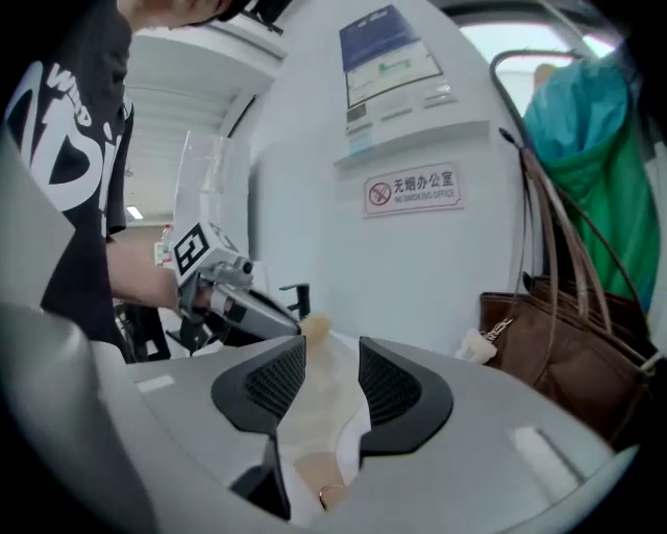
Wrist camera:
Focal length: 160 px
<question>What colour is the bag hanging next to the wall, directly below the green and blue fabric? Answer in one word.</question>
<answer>Brown</answer>
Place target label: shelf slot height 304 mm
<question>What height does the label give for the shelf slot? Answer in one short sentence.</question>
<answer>The label gives a shelf slot height of 304 mm.</answer>
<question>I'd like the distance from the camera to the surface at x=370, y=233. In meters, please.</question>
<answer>0.43</answer>
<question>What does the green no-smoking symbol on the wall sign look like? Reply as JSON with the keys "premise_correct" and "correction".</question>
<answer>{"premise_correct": false, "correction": "The no-smoking symbol is red, not green: a red circle with a slash over a cigarette."}</answer>
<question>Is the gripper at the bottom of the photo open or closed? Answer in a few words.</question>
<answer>It is open.</answer>
